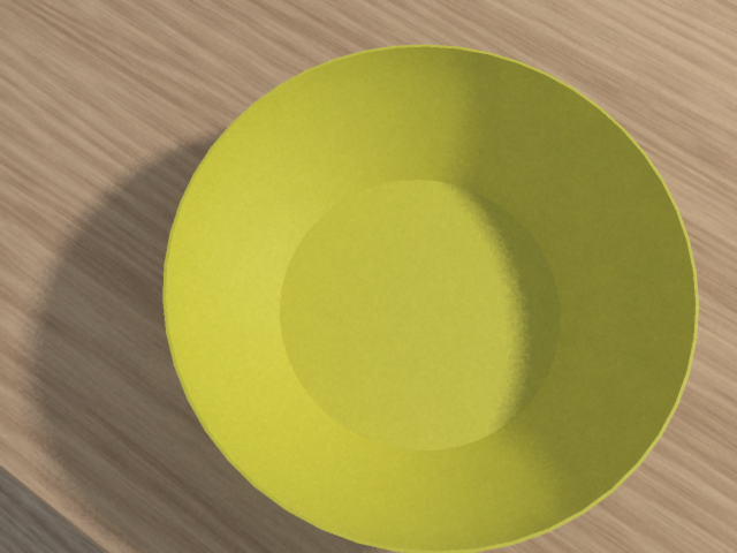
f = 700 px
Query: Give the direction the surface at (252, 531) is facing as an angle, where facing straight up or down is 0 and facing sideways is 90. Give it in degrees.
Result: 0
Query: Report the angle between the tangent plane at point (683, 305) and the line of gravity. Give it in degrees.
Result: 20
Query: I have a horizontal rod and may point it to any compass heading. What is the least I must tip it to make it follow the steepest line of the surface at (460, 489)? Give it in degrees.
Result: 50
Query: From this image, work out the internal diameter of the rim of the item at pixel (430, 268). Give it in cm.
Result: 23.4
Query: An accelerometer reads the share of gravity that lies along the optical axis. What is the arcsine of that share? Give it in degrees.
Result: 71
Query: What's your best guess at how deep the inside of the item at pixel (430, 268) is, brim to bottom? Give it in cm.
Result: 6.1
